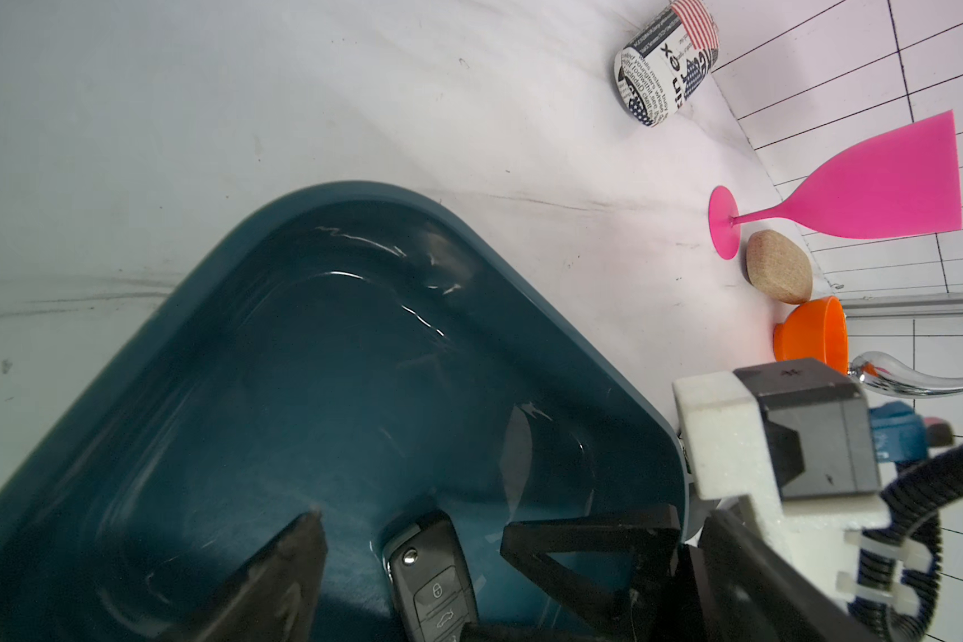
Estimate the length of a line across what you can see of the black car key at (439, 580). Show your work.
Actual size ~ 3.4 cm
Edge pixels: (393, 593), (468, 573)
Apparent size = sqrt((468 - 393)**2 + (593 - 573)**2) = 78 px
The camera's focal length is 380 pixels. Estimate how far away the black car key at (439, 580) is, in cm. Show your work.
Distance = focal length * actual size / apparent size = 380 * 3.4 / 78 = 16.6 cm
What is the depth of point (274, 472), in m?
0.144
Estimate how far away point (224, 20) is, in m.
0.141
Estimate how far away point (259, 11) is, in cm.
14.8
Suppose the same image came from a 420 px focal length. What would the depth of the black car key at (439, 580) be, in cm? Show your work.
Distance = focal length * actual size / apparent size = 420 * 3.4 / 78 = 18.3 cm
